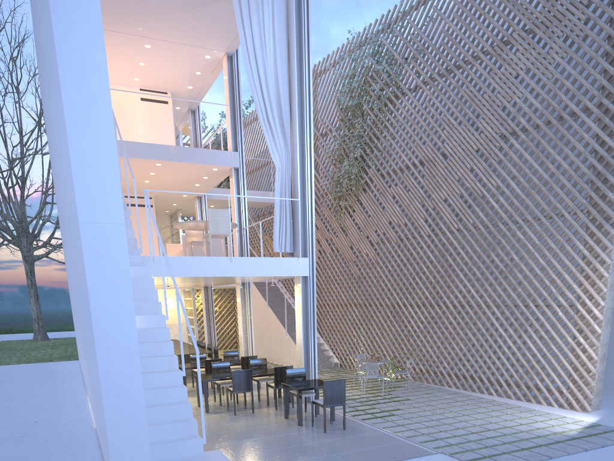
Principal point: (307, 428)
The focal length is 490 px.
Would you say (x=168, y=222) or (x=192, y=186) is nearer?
(x=192, y=186)

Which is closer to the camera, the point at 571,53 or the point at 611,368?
the point at 571,53

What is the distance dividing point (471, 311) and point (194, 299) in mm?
5509

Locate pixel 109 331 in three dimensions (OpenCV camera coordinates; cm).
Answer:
(-92, -46, 230)

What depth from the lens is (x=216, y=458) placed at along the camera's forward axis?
2.96 metres

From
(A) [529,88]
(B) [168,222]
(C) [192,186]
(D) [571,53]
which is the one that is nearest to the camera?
(D) [571,53]

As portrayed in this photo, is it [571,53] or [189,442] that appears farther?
[571,53]

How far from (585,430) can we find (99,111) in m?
3.71

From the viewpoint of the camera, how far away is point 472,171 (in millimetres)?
5015

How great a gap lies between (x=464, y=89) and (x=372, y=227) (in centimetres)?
180

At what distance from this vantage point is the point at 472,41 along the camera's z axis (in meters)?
4.78

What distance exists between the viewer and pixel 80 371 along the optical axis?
7.67 metres

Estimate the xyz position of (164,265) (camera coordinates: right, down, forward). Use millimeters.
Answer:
(-1181, -1354, 4092)

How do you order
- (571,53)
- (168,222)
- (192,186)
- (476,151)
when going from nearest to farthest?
(571,53)
(476,151)
(192,186)
(168,222)

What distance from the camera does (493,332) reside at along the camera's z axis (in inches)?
198

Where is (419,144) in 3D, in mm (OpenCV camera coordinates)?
(1242, -3143, 5451)

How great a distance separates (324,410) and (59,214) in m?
5.47

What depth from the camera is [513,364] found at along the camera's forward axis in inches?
195

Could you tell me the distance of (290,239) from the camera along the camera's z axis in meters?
4.65

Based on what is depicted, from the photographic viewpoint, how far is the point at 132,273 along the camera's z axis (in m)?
3.90

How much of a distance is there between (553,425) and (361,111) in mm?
4715

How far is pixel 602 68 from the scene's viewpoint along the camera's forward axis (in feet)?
12.7

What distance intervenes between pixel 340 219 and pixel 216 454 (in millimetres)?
4985
